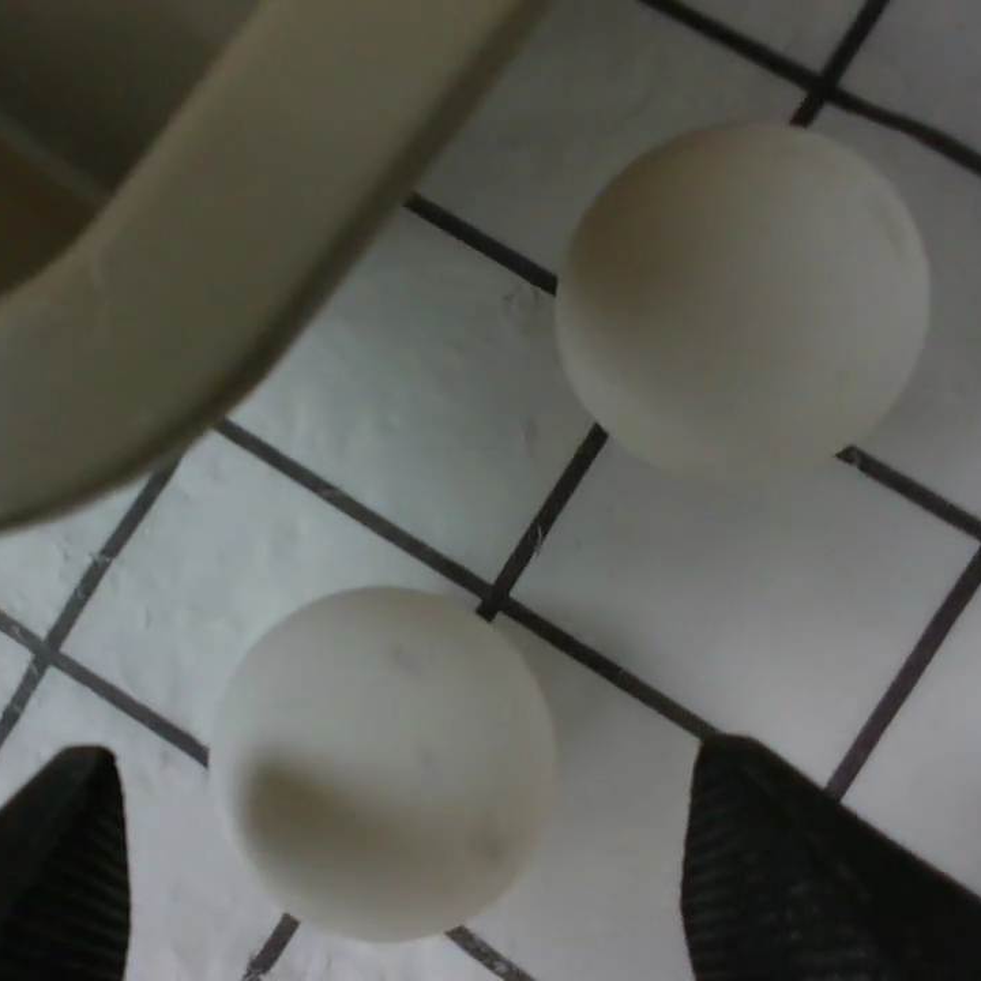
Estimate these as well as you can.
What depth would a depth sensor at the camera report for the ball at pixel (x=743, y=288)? Approx. 13.2 cm
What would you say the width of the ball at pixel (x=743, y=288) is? Approx. 4.0 cm
